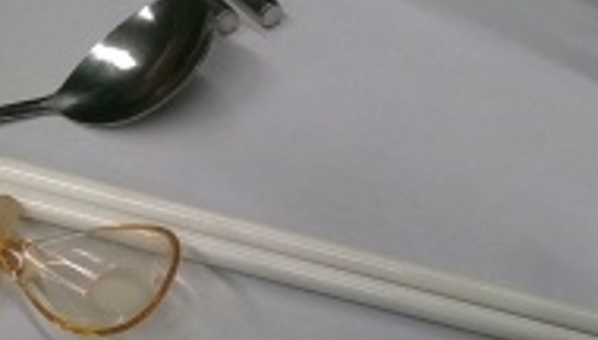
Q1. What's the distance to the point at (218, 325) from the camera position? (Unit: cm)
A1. about 14.4 cm

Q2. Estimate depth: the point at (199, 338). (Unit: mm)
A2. about 142 mm

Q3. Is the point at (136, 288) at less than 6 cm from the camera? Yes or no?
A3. no

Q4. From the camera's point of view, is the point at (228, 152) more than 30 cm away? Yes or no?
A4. no

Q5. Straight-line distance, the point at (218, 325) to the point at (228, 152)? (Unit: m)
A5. about 0.049 m

